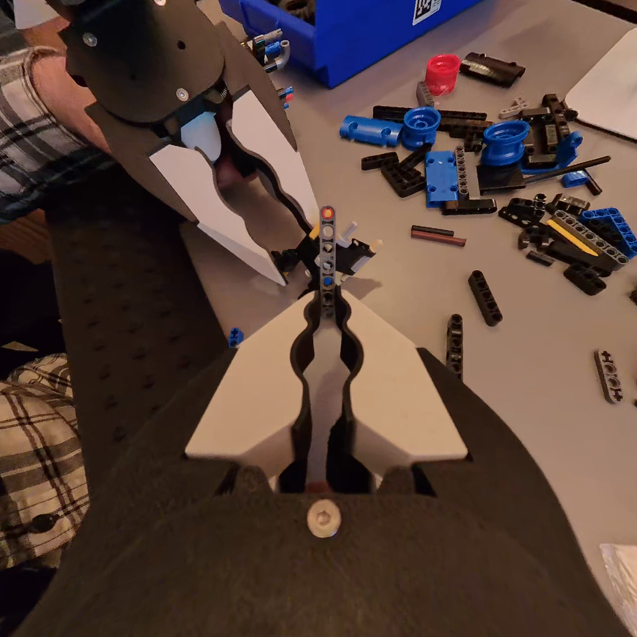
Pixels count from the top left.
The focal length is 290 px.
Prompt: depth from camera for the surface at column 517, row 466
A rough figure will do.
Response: Estimated at 6 centimetres.

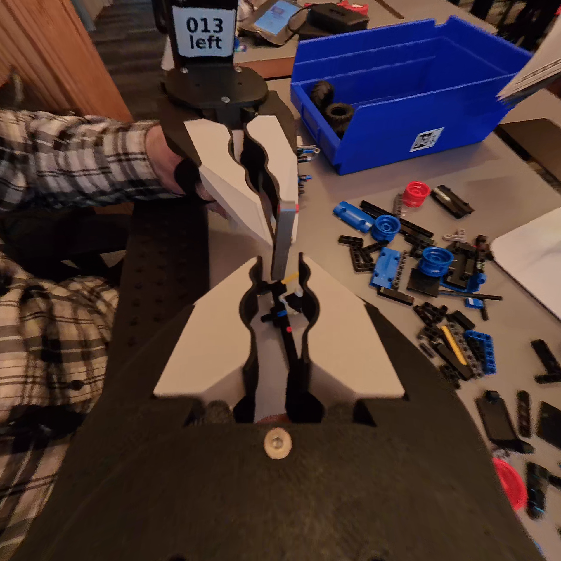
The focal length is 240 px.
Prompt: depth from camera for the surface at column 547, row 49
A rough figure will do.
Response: Estimated at 23 centimetres.

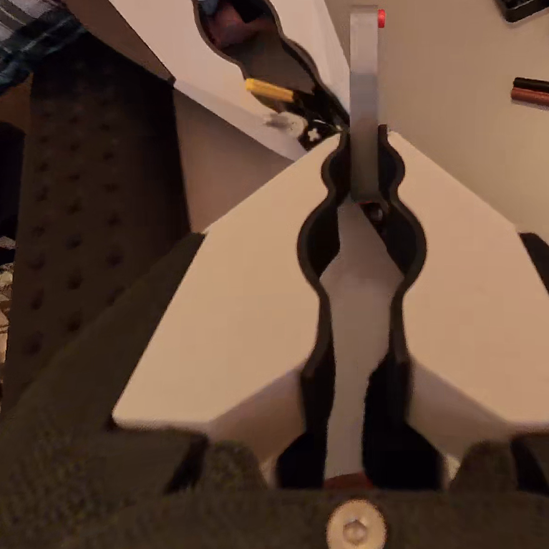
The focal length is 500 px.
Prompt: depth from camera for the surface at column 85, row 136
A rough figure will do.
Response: Estimated at 29 centimetres.

